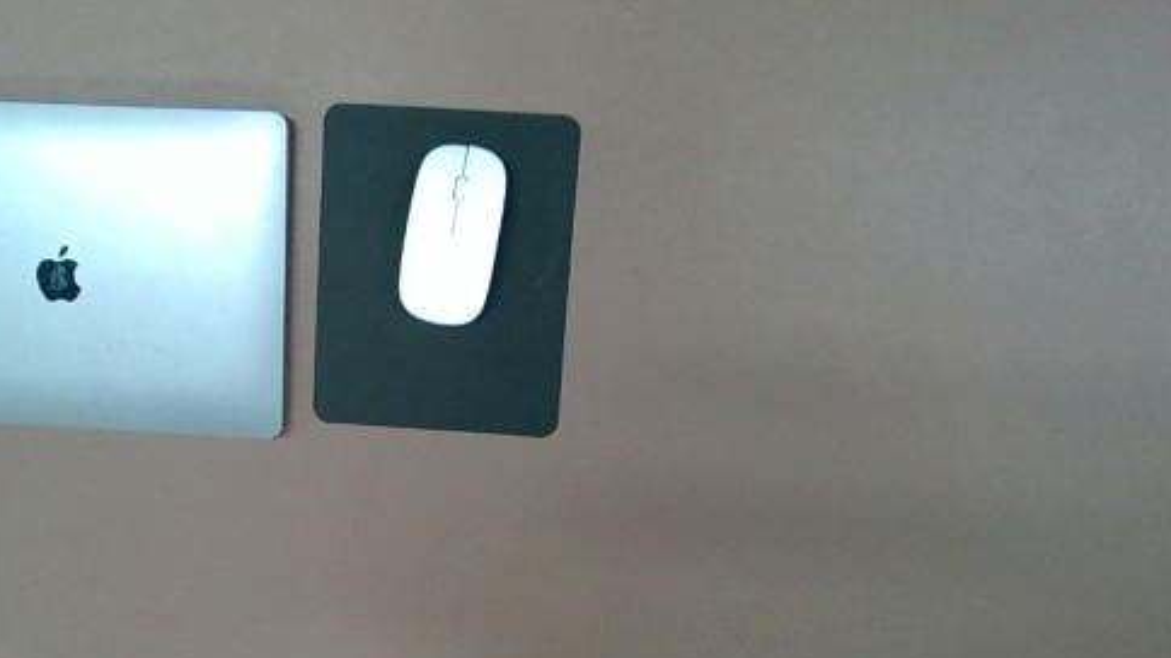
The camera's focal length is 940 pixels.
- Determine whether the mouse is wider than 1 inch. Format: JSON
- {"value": true}
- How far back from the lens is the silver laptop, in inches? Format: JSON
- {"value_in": 24.2}
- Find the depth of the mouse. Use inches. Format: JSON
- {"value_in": 23.1}
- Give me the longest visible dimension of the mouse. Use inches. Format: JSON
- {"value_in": 4.4}
